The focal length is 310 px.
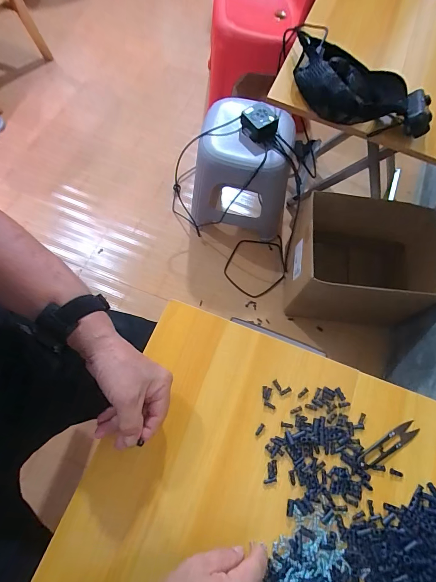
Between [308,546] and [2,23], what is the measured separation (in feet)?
6.66

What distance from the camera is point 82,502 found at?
38.7 centimetres

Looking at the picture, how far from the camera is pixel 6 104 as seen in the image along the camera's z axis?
1.55 meters

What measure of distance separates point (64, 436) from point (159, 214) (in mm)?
763

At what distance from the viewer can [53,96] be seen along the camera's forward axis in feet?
4.86

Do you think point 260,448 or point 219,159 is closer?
point 260,448

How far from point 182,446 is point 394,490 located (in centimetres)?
27.8

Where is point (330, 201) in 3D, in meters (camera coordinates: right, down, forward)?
(0.338, -0.266, 0.927)

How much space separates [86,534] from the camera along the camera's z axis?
372mm

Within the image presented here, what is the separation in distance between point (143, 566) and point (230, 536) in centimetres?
10.2

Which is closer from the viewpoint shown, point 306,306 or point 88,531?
point 88,531

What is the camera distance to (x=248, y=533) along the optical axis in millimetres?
362

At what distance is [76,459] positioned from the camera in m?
0.85

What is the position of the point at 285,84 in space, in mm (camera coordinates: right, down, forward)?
(149, -444, 686)

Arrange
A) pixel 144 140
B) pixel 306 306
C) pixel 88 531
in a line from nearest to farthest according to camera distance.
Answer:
pixel 88 531 → pixel 306 306 → pixel 144 140

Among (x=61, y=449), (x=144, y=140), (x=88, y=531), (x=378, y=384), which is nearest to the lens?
(x=88, y=531)

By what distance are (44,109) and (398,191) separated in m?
1.60

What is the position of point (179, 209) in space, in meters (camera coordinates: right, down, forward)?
(-0.134, -0.296, 1.171)

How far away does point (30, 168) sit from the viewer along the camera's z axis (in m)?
1.29

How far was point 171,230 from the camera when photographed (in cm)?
114.4

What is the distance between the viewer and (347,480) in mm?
384

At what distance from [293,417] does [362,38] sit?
111.4 cm

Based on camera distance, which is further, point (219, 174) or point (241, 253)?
point (241, 253)
